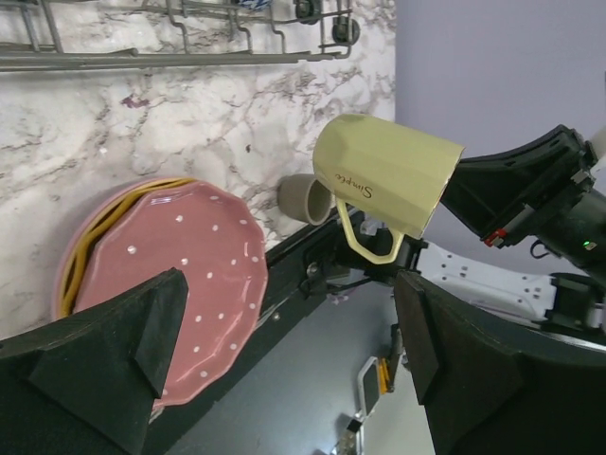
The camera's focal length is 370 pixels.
- How many centimetres is the mug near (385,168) from the camera along each axis? The axes are x right, y down, z forward; give signed x, y, z.
= (6.1, -4.9, 28.5)
